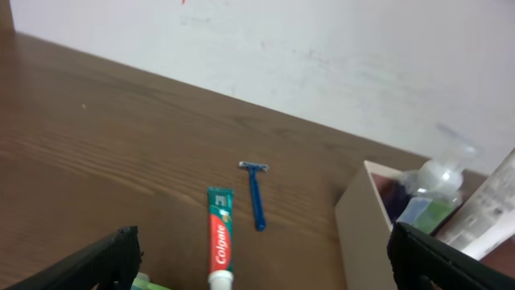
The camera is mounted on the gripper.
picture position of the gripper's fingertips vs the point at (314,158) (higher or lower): Lower
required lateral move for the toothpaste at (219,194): Left
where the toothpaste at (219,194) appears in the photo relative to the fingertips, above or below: Above
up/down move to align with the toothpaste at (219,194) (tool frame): 127 mm down
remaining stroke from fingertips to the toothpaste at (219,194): 196 mm
